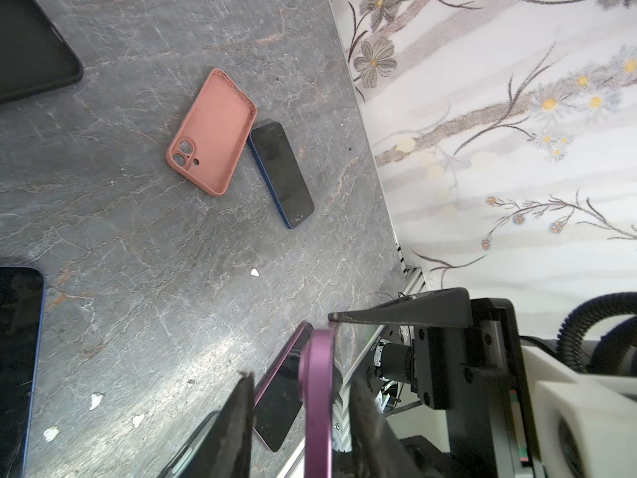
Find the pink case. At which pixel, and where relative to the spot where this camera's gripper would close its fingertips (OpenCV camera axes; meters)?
[211,132], offset (-0.128, -0.174, 0.230)

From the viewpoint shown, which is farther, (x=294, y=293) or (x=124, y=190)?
(x=294, y=293)

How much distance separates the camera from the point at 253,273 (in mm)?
349

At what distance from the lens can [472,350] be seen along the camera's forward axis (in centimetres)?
17.0

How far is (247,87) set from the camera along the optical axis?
1.249 ft

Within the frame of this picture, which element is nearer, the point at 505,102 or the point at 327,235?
the point at 327,235

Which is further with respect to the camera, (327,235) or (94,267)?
(327,235)

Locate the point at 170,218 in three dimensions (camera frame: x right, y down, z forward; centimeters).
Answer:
(-15.9, -2.0, 27.7)

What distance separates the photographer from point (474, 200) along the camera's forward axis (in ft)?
2.122

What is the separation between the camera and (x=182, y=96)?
30.3 centimetres

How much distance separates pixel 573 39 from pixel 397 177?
1.230ft

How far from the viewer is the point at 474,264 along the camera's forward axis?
2.281 feet

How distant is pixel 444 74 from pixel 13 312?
750 mm

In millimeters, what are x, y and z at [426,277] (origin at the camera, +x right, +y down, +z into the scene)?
(305, 100, 779)

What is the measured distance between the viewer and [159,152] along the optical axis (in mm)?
276

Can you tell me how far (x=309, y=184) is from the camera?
1.510 ft

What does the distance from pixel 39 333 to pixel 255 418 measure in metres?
0.232

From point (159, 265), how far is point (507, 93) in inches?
26.61

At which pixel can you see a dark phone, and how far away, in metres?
(281,174), 0.399 metres
